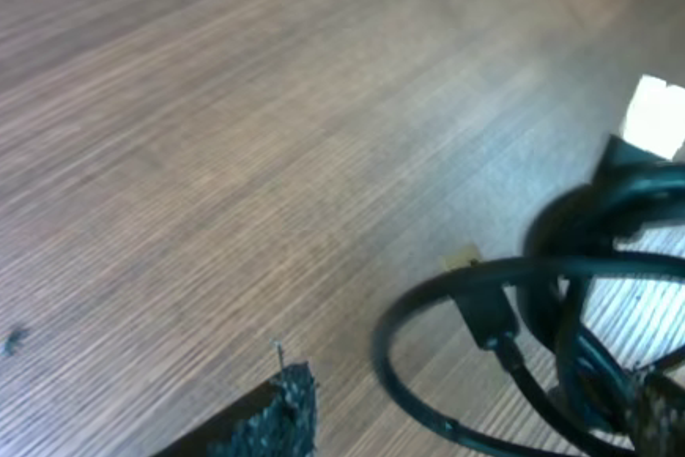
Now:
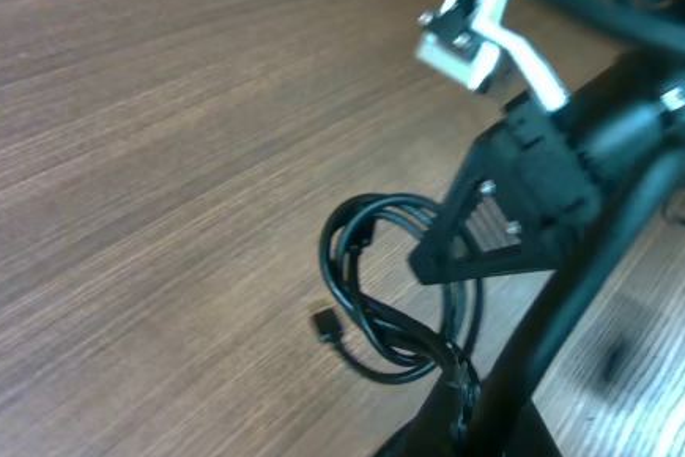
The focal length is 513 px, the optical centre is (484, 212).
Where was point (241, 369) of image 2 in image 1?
[261, 215]
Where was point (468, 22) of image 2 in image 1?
moved
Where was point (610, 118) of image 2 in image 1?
moved
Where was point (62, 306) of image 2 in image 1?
[33, 121]
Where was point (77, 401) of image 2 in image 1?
[66, 236]
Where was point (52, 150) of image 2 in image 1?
out of view
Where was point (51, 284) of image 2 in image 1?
[15, 92]
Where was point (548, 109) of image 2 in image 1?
moved
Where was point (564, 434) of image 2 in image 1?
[611, 311]
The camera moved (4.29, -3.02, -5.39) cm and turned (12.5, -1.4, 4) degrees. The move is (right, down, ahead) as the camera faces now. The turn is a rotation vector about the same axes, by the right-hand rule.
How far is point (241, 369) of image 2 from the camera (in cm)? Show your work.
Match in image 1: (261, 215)
Lens distortion: small
Without the rotation = (261, 215) rotated by (-12.5, 1.4, -4) degrees = (274, 344)
Disparity in x = 274 - 241 = 33 px
Pixels from centre = 274 - 484 = -210 px
Depth = (focal length * move right - pixels from centre * move ahead) / disparity = (513 * 4.29 - (-210) * (-5.39)) / 33 = (2200.77 - 1131.9) / 33 = 1068.87 / 33 = 32.4 cm
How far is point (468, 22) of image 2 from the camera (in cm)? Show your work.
Match in image 1: it moved, so can't triangulate
Depth by eye ~ 22.0 cm
